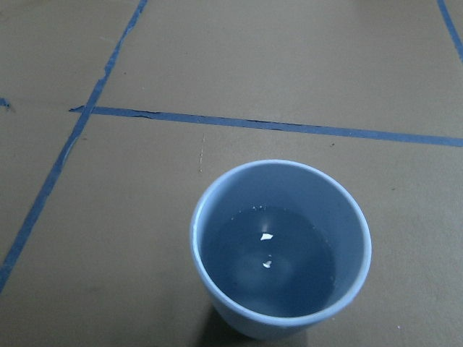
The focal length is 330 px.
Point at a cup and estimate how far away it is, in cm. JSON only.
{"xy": [280, 242], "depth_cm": 21.4}
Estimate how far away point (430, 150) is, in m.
0.308
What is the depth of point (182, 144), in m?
0.309
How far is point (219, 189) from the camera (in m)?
0.164
